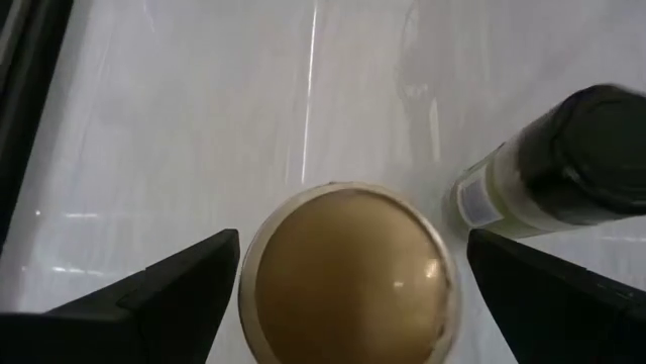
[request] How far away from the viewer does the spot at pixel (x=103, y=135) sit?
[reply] 21.8 centimeters
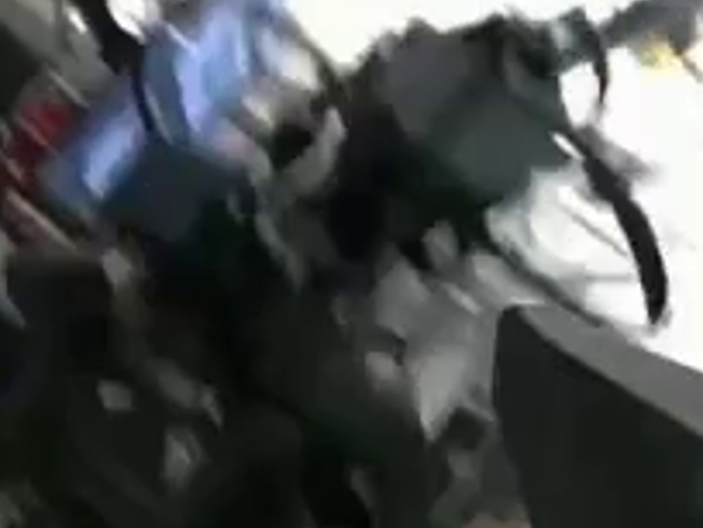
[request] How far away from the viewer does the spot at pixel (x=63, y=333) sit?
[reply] 41.6 centimeters
